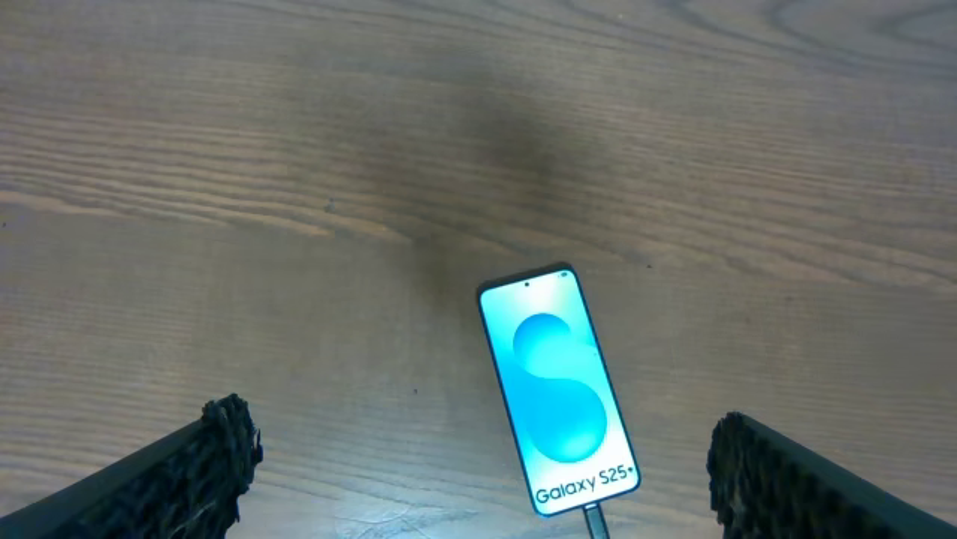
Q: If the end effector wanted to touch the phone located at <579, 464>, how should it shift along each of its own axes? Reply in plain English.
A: 6.5 centimeters right, 18.6 centimeters down and 16.2 centimeters forward from the fingertips.
